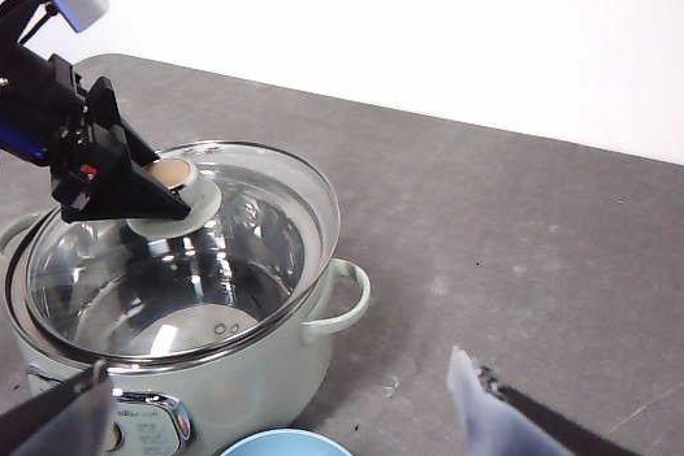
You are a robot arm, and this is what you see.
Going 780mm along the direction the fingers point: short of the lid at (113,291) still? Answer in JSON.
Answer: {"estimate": false}
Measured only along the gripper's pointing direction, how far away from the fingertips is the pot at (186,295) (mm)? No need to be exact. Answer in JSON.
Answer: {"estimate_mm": 371}
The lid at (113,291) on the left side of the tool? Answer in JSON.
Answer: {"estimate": true}
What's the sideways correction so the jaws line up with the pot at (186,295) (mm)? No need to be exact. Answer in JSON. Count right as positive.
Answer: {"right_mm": -91}
